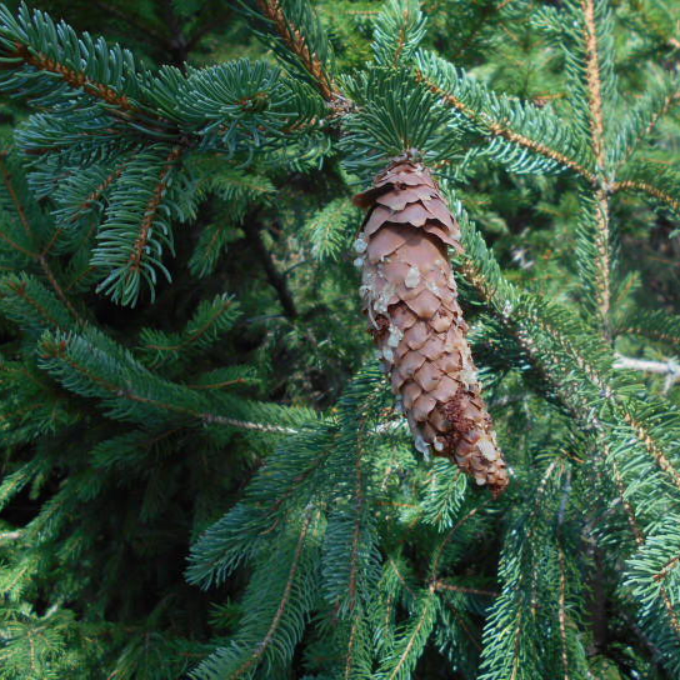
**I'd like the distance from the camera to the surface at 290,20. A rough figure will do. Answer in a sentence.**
The surface at 290,20 appears at a camera distance of 22cm.

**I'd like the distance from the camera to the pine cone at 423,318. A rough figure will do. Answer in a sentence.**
The pine cone at 423,318 appears at a camera distance of 22cm.

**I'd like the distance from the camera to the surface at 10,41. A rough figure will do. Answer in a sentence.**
The surface at 10,41 appears at a camera distance of 18cm.

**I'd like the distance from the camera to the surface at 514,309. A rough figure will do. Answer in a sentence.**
The surface at 514,309 appears at a camera distance of 28cm.

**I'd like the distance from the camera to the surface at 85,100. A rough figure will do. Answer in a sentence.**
The surface at 85,100 appears at a camera distance of 20cm.

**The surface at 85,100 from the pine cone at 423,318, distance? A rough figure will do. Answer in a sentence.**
Taking depth into account, the surface at 85,100 and the pine cone at 423,318 are 13cm apart.

